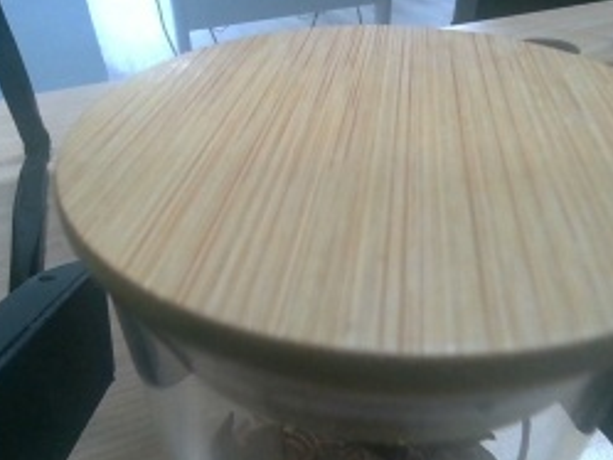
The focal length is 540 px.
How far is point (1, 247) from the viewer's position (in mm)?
213

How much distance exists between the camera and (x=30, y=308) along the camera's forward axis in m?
0.07

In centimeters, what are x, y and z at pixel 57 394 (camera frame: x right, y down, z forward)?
(-3.6, 2.4, 7.5)

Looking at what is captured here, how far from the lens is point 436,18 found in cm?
239.2

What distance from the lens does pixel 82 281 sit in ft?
0.27

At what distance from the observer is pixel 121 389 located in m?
0.15

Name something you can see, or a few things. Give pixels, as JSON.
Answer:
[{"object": "bamboo lid", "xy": [407, 190]}]

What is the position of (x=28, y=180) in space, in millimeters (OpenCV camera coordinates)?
(-134, -24, 252)

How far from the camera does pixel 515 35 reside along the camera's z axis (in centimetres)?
40.3

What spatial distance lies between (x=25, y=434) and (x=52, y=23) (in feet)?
5.03

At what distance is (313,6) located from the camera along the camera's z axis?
1708 mm

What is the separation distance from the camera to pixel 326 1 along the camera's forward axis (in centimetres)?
171.4
